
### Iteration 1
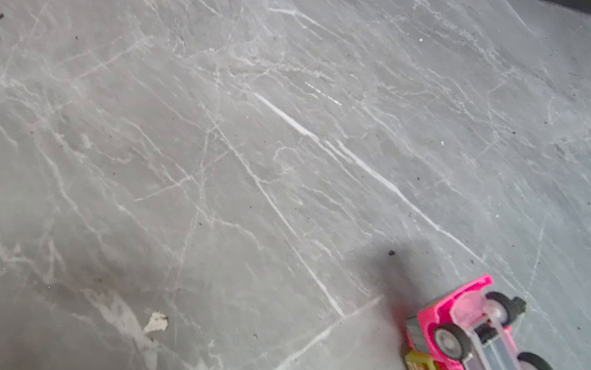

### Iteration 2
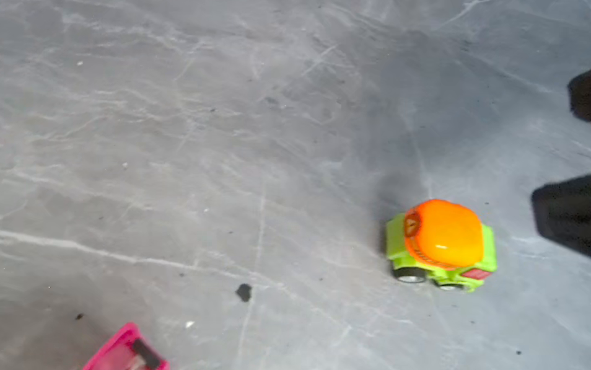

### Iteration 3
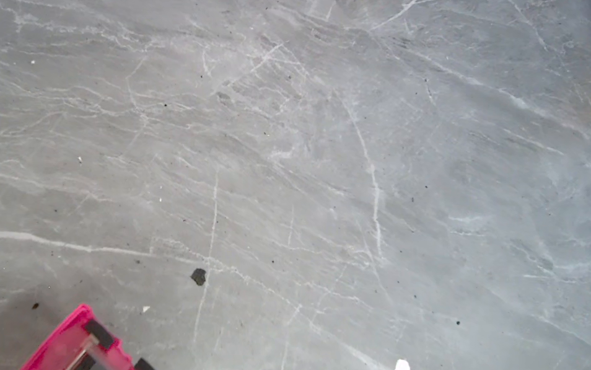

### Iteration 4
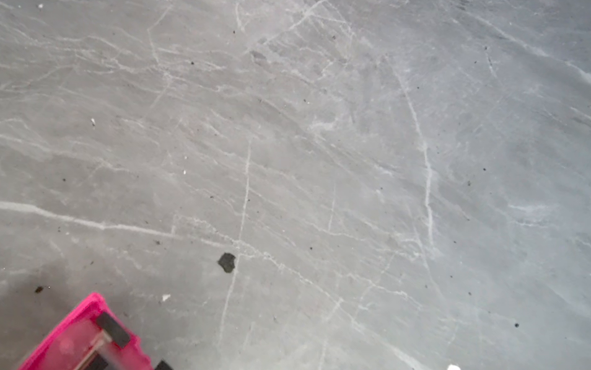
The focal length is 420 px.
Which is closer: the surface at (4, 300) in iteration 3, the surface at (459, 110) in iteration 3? the surface at (4, 300) in iteration 3
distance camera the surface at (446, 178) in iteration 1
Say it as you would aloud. twenty-one centimetres
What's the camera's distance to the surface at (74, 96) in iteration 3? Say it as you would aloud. eighteen centimetres
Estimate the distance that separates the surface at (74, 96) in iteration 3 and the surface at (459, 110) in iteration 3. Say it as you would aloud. twenty-five centimetres
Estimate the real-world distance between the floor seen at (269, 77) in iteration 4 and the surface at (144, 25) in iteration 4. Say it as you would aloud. six centimetres
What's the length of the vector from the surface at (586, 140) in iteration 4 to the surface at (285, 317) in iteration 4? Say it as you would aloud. twenty-two centimetres
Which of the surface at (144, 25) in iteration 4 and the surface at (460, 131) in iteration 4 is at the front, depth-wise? the surface at (144, 25) in iteration 4
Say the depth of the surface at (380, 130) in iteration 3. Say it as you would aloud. twenty-seven centimetres
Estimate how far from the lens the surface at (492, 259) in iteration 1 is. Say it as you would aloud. twenty-one centimetres
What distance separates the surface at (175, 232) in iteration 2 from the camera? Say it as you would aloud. eighteen centimetres
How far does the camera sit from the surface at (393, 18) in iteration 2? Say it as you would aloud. twenty-eight centimetres
